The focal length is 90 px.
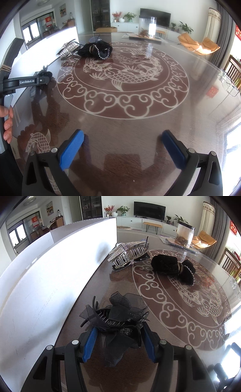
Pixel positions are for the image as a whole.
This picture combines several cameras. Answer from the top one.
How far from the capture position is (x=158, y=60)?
227 millimetres

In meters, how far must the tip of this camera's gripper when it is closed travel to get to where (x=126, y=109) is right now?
0.029

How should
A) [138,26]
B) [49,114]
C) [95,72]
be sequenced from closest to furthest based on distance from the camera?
[49,114] < [95,72] < [138,26]

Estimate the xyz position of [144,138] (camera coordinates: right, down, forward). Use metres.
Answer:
(0.029, 0.045, 0.111)

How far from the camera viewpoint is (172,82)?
175 millimetres

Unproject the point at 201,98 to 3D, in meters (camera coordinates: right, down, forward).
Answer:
(0.177, -0.011, 0.150)

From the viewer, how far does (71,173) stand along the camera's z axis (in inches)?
3.14

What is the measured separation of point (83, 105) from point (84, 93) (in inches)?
1.08

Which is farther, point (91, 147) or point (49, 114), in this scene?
point (49, 114)

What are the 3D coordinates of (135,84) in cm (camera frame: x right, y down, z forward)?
(2.4, -3.5, 16.7)

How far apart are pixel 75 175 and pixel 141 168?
0.083m

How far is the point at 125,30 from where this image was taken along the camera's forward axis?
2.165 m

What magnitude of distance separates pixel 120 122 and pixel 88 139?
0.049m

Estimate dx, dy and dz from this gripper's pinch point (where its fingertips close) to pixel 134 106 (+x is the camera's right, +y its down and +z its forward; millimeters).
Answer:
(18, -33, 10)

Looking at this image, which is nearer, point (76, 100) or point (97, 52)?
point (76, 100)

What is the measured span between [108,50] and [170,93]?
18.8cm

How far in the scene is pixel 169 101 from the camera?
14.5 cm

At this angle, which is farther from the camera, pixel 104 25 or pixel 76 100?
pixel 104 25

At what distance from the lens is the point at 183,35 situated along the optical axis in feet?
4.023

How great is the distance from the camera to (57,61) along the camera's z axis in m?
0.250

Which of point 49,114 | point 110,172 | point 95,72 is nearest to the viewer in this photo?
point 110,172

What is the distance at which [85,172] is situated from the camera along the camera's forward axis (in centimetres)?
8.3

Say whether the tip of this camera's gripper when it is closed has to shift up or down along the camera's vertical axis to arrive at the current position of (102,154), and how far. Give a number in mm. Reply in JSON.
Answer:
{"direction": "down", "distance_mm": 25}

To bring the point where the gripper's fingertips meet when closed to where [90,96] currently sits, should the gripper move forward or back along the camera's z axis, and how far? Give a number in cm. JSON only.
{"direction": "forward", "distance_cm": 2.3}

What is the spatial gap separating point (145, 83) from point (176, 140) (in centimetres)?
11.9

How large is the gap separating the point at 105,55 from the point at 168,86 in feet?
0.568

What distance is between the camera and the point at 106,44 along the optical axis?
20.8 cm
